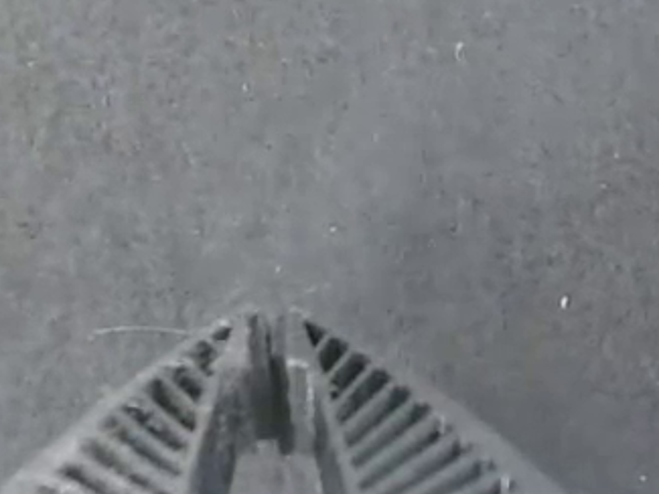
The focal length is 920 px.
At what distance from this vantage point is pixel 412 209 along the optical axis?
0.158 metres

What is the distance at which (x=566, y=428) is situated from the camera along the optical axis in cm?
15.3

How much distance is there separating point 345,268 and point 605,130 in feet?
0.166

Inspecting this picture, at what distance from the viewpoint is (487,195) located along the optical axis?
158mm

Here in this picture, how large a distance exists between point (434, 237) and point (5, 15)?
0.087 metres

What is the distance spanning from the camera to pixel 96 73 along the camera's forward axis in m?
0.164

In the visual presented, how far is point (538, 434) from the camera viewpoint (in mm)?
153

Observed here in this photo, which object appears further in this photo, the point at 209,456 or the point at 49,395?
the point at 49,395

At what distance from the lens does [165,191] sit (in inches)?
6.34

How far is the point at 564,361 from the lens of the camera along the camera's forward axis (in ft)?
0.505

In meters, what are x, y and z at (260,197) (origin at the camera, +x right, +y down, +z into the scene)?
(-0.012, -0.009, 0.160)

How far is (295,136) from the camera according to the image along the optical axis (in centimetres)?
16.1

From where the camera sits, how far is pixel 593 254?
0.511ft

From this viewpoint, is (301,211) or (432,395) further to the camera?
(301,211)

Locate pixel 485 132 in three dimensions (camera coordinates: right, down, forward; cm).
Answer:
(2.7, -2.0, 15.9)

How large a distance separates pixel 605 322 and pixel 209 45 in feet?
0.275

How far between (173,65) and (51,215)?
3.4cm

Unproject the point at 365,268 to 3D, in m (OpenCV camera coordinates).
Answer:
(0.006, 0.004, 0.158)

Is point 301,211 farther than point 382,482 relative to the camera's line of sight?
Yes

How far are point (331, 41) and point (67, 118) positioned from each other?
4.9 centimetres

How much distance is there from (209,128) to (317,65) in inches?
0.87
